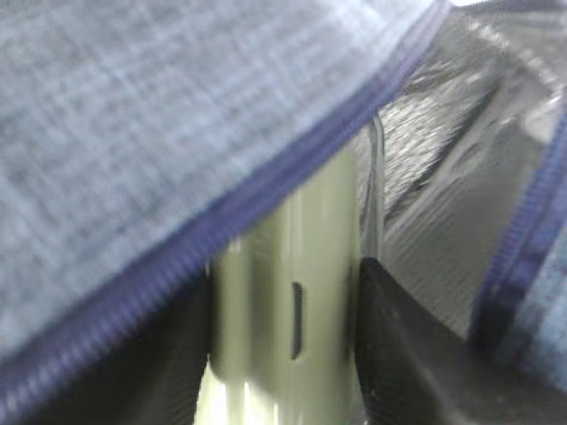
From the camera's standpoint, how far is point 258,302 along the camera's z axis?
99 mm

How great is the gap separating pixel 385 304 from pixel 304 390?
2.7cm

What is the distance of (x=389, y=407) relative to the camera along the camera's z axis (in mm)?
82

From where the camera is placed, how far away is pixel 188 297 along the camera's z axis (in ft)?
0.309

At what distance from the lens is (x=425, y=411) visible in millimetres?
62

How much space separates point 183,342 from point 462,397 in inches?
1.94

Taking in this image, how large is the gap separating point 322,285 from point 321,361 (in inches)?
0.67

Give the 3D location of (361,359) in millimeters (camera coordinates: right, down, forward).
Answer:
(18, 39, 105)

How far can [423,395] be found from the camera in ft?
0.209

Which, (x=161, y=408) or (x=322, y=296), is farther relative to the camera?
(x=322, y=296)

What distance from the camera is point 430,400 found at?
61mm

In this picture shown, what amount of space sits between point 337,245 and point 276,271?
15mm

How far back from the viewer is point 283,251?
0.097 metres

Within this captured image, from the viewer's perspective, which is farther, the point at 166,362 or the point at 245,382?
the point at 245,382

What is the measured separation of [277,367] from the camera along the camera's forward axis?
0.097 m

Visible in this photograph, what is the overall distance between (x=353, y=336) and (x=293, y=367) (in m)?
0.020

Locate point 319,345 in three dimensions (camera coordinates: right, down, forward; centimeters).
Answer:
(0.8, 3.3, 9.7)

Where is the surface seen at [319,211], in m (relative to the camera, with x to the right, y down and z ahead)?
(0.008, 0.003, 0.098)

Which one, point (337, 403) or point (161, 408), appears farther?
point (337, 403)

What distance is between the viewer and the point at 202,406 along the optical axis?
0.105 metres
